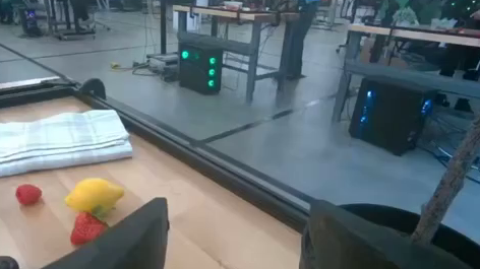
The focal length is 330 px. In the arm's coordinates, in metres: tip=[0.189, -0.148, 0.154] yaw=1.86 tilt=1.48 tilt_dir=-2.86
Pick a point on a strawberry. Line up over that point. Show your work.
Strawberry: pixel (91, 227)
Where the gripper would land: below the picture
Error right in the picture ≈ -0.116 m
Error up in the picture ≈ 0.175 m
Picture right, in the arm's axes = (cos(yaw), sin(yaw)) = (cos(1.86), sin(1.86)) = (-0.285, 0.958)
Picture up, in the arm's axes = (-sin(yaw), cos(yaw)) = (-0.958, -0.285)
Move = error right × picture right + error up × picture up = -0.116 × (-0.285, 0.958) + 0.175 × (-0.958, -0.285) = (-0.135, -0.161) m
Target = tip + move = (0.189, -0.148) + (-0.135, -0.161) = (0.054, -0.309) m
Length of the move = √((-0.135)² + (-0.161)²) = 0.210 m
Lined up before the move (within 0.02 m)? 0.210 ≥ 0.02, so no
